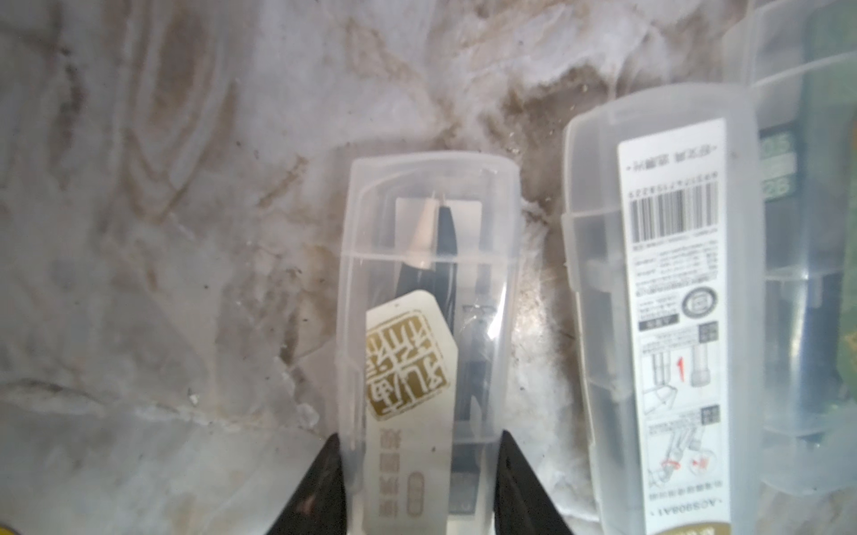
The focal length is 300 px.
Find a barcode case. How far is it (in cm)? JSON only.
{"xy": [667, 324], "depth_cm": 7.8}
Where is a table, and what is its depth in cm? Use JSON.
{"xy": [139, 277], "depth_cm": 8.7}
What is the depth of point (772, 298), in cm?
8.6
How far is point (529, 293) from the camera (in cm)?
9.2
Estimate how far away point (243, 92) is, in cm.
7.8
